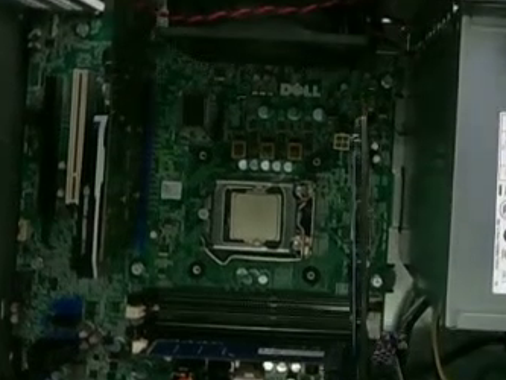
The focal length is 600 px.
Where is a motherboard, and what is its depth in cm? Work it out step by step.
Location: (192, 178)
Opposite edges: (22, 191), (390, 211)
Apparent span = √((390 − 22)² + (211 − 191)²) = 369 px
True span ≈ 24.3 cm
Depth = focal length × true span ÷ apparent span = 600 × 24.3 ÷ 369 = 39.5 cm
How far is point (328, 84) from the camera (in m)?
0.40
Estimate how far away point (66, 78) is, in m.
0.40
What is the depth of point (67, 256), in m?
0.40
